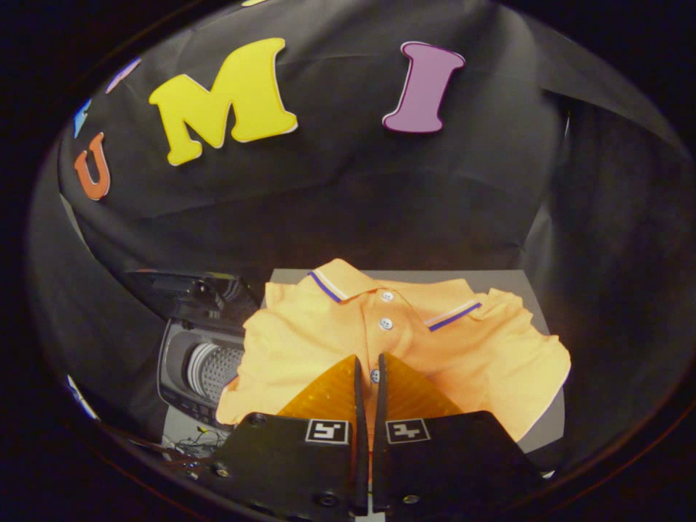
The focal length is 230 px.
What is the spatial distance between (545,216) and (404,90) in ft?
1.551

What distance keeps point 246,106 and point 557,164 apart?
70.4 cm

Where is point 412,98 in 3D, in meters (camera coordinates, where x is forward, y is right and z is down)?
(0.336, 0.113, -0.368)

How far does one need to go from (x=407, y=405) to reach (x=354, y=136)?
506 mm

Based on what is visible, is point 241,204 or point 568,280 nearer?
point 568,280

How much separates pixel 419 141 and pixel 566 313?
0.605m

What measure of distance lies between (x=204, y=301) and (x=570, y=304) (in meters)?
0.822

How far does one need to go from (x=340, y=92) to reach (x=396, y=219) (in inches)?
15.99

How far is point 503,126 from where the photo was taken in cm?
32.9

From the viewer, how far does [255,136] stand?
0.405m

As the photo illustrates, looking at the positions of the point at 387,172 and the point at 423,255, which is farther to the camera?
the point at 423,255

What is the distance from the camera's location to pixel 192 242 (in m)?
0.683

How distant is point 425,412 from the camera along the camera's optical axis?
0.070m

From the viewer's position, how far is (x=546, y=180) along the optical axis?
1.230 feet

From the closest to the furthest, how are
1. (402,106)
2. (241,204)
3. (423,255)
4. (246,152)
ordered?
1. (402,106)
2. (246,152)
3. (241,204)
4. (423,255)

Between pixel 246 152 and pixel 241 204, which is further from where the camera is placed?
pixel 241 204

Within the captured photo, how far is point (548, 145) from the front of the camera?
32.2cm

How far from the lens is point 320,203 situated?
1.911 ft

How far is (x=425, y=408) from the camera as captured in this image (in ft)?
0.237

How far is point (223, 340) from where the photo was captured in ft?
1.574

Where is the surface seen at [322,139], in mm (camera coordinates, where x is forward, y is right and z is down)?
(428, -62, -292)

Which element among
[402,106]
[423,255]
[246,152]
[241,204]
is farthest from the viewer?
[423,255]

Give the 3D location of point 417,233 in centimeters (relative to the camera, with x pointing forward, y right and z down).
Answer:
(64.8, 19.7, -9.0)
